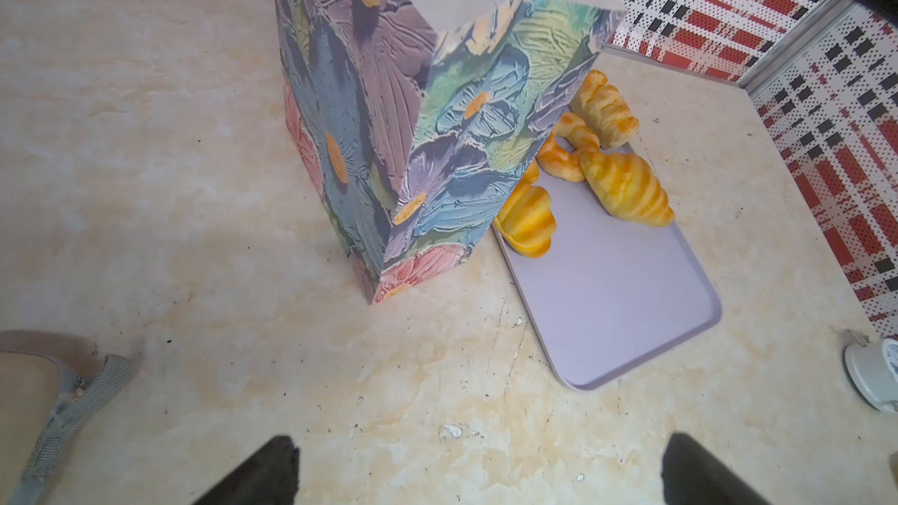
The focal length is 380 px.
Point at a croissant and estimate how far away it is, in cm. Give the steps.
Position in the image: (622, 181)
Edge pixels: (600, 201), (651, 171)
Span in pixels = √((651 - 600)² + (201 - 171)²) = 59 px
Physical span ≈ 6.9 cm
Distance from the camera = focal length · physical span / span in pixels = 380 · 6.9 / 59 = 44.4 cm
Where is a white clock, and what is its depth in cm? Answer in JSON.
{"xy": [886, 371], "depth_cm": 48.2}
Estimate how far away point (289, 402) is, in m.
0.295
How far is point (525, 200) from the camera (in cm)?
39.2
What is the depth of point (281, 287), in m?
0.330
